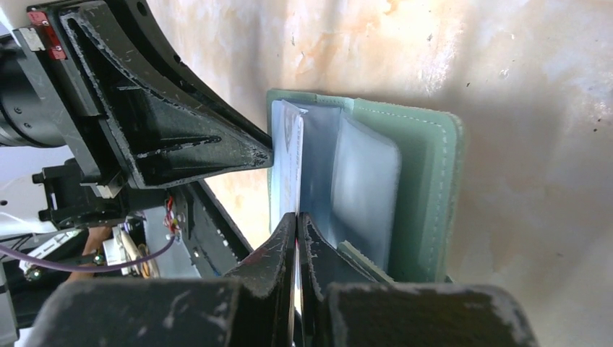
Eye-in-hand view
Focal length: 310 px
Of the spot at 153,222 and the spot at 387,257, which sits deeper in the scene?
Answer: spot at 153,222
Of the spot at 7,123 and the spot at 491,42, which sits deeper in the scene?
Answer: spot at 7,123
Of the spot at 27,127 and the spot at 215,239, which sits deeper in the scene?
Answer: spot at 215,239
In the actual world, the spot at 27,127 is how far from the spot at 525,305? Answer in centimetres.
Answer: 24.5
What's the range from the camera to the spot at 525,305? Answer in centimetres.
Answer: 10.2
